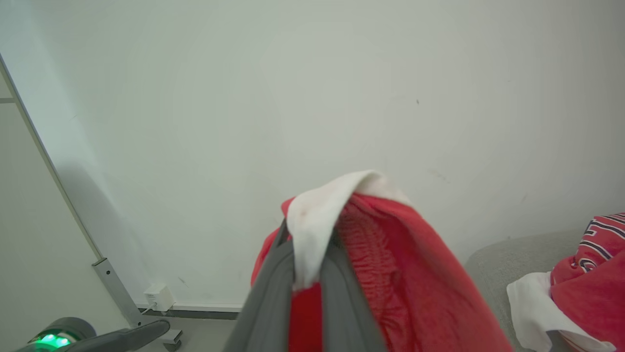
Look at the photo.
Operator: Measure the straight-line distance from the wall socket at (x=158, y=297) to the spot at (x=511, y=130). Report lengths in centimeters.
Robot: 120.1cm
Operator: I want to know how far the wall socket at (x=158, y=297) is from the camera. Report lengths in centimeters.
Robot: 90.6cm
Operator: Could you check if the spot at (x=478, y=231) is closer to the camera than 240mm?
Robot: no
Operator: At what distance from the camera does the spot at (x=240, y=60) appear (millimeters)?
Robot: 533mm
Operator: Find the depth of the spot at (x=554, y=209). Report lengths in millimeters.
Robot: 464mm
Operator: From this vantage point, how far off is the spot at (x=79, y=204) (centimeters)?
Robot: 90.9cm
